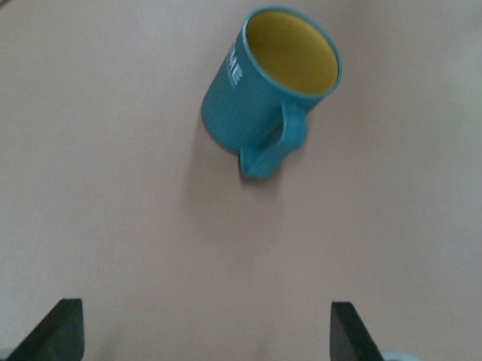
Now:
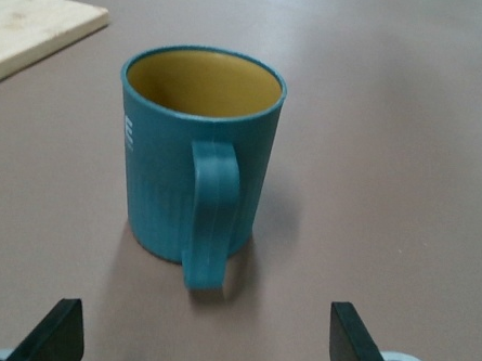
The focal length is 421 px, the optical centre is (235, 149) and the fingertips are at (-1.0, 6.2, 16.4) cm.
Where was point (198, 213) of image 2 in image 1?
[277, 147]
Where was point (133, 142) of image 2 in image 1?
[237, 85]
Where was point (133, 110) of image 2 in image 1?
[248, 69]
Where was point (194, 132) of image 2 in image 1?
[285, 99]
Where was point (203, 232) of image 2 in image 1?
[272, 152]
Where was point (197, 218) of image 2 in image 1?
[273, 146]
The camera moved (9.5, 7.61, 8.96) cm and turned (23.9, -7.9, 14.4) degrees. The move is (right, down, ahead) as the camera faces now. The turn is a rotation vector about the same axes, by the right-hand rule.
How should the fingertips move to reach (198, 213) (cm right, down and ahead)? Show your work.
In image 1: (277, 147)
Lens distortion: small
Corrected for the turn = (277, 147) rotated by (-23.9, 7.9, -14.4) degrees = (365, 314)
Shift in x = 365 - 198 = 167 px
Pixels from centre = 365 - 235 = 130 px
Depth = (focal length × move right - pixels from centre × move ahead) / shift = (421 × 9.5 - 130 × 8.96) / 167 = (3999.5 - 1164.8) / 167 = 2834.7 / 167 = 17.0 cm
Right of the camera = (x - centre x) × depth / focal length = (198 - 235) × 17.0 / 421 = -1.5 cm
Down from the camera = (y - centre y) × depth / focal length = (213 - 149) × 17.0 / 421 = 2.6 cm
Offset = (right, down, depth) - fingertips = (-1.5, 2.6, 17.0) - (-1.0, 6.2, 16.4) = (-0.5, -3.6, 0.6) cm
Between the fingers? no
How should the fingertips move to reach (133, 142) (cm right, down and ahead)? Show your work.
In image 1: (237, 85)
Lens distortion: small
Corrected for the turn = (237, 85) rotated by (-23.9, 7.9, -14.4) degrees = (303, 256)
Shift in x = 303 - 133 = 170 px
Pixels from centre = 303 - 235 = 68 px
Depth = (focal length × move right - pixels from centre × move ahead) / shift = (421 × 9.5 - 68 × 8.96) / 170 = (3999.5 - 609.28) / 170 = 3390.22 / 170 = 19.9 cm
Right of the camera = (x - centre x) × depth / focal length = (133 - 235) × 19.9 / 421 = -4.8 cm
Down from the camera = (y - centre y) × depth / focal length = (142 - 149) × 19.9 / 421 = -0.3 cm
Offset = (right, down, depth) - fingertips = (-4.8, -0.3, 19.9) - (-1.0, 6.2, 16.4) = (-3.8, -6.5, 3.5) cm
Between the fingers? no
